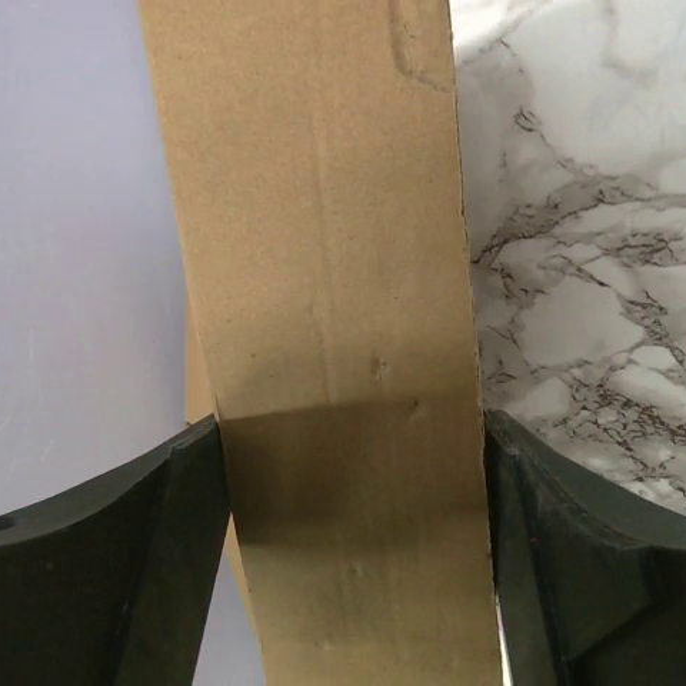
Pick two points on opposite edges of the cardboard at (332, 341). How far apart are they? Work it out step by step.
Physical span ≈ 5.8 cm
Edges: (205, 352), (471, 330)
Apparent span = sqrt((471 - 205)^2 + (352 - 330)^2) = 267 px
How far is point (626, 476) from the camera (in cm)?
25.4
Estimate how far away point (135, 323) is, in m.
0.420
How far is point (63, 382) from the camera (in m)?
0.387
